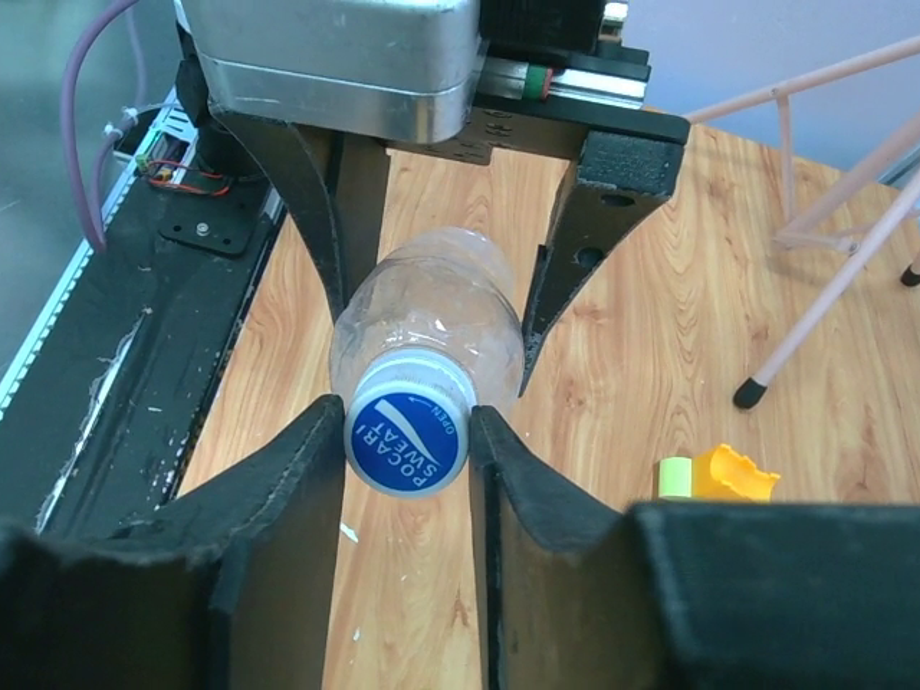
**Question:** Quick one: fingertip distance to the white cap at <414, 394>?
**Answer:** Roughly 1.6 cm.

